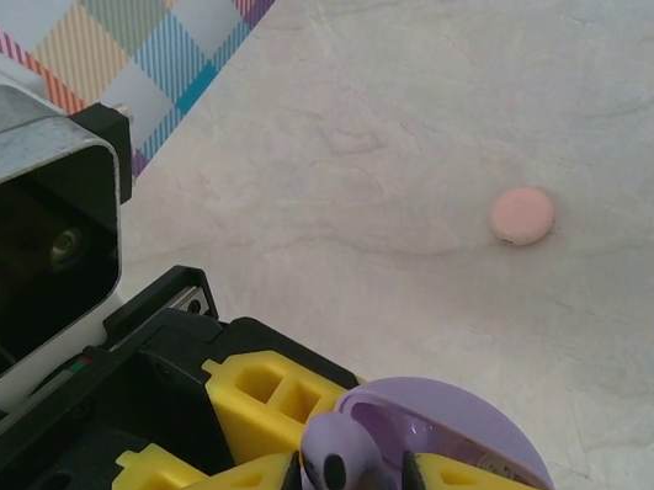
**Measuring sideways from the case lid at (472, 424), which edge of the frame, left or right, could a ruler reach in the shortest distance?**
right

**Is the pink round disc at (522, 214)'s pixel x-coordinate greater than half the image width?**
yes

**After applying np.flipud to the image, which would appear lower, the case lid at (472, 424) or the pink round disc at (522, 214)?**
the pink round disc

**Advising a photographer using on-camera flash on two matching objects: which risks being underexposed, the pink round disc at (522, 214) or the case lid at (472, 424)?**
the pink round disc

